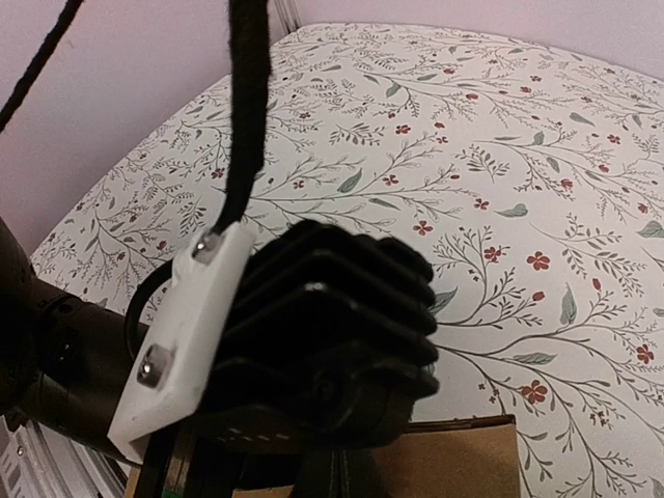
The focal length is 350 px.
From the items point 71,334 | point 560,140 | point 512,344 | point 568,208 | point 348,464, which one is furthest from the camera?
point 560,140

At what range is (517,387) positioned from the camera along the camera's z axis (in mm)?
181

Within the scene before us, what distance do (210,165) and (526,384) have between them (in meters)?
0.383

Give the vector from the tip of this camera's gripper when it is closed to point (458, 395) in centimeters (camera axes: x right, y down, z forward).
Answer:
(7.3, 3.6, 9.6)

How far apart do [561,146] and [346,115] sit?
9.48 inches

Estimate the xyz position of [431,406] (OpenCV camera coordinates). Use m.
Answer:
(0.058, 0.094, 0.189)

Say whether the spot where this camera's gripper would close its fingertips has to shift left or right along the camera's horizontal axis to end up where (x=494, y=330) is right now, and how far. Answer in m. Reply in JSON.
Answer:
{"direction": "right", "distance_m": 0.102}

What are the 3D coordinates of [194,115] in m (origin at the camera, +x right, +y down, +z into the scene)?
(-0.218, -0.206, 0.501)

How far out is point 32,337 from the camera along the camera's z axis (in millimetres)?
89

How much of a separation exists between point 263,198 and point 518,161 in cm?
24.4

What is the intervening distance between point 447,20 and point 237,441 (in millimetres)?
665

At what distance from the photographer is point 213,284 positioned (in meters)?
0.054

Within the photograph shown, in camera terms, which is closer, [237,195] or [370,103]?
[237,195]

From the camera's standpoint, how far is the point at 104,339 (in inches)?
4.01

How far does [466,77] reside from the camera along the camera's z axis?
1.311ft

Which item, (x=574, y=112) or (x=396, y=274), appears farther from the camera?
(x=574, y=112)

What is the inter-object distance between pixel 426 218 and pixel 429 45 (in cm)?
36.8

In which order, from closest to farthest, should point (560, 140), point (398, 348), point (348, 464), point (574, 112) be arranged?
1. point (398, 348)
2. point (348, 464)
3. point (560, 140)
4. point (574, 112)

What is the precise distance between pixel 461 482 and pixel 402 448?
0.071 feet

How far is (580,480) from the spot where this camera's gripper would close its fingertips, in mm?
166

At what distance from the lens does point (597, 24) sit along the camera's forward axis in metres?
0.353

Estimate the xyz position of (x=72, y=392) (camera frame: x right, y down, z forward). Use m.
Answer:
(-0.086, 0.048, 0.088)

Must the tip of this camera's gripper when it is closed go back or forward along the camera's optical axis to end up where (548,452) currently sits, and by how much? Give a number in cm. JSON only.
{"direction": "forward", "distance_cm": 5.9}

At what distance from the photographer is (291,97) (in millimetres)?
456

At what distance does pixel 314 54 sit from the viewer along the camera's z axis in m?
0.541

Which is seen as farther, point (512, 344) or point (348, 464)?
point (512, 344)

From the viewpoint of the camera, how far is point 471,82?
38.9 cm
